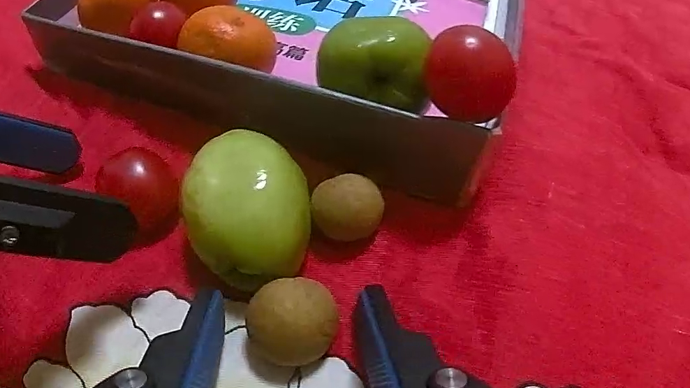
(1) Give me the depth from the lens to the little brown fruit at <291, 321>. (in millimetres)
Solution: 107
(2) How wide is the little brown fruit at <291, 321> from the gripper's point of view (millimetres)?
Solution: 25
